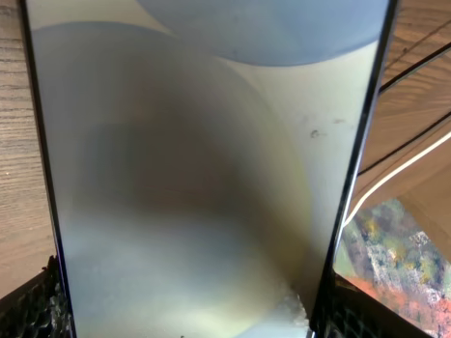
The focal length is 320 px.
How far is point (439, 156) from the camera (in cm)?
62.1
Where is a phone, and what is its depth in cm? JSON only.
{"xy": [206, 96], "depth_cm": 6.6}
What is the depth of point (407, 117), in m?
0.330
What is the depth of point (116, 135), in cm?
6.9
